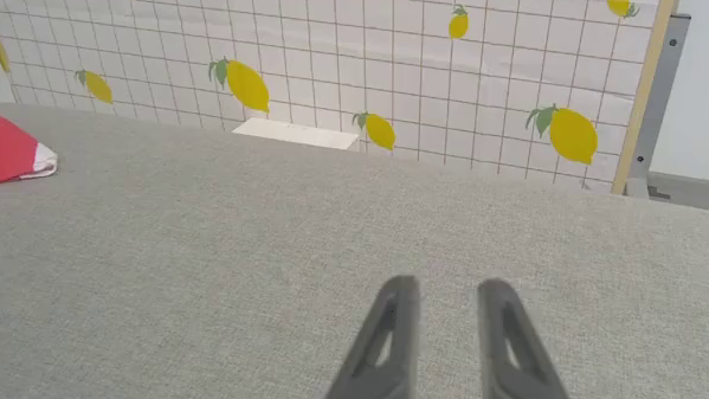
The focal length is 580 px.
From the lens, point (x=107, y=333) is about 12.5 inches away.
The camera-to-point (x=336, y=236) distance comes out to 15.2 inches.
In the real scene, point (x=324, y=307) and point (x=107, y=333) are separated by 4.4 inches, point to point.
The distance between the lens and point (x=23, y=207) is 17.0 inches.
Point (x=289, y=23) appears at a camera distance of 39.8 inches.
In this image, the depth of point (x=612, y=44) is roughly 32.6 inches.
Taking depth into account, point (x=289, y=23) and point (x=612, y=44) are 20.4 inches apart.
